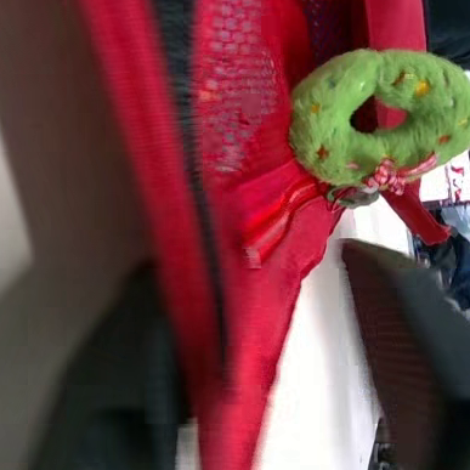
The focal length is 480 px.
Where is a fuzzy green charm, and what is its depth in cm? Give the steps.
Pixel: (420, 83)
Edge pixels: (386, 51), (386, 188)
Size in pixels = 188 − 51 = 137 px
True size ≈ 4.7 cm
Distance from the camera = focal length × true size / size in pixels = 480 × 4.7 / 137 = 16.5 cm
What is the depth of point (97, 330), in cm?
7.1
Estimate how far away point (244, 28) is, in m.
0.137
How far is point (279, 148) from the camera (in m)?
0.157
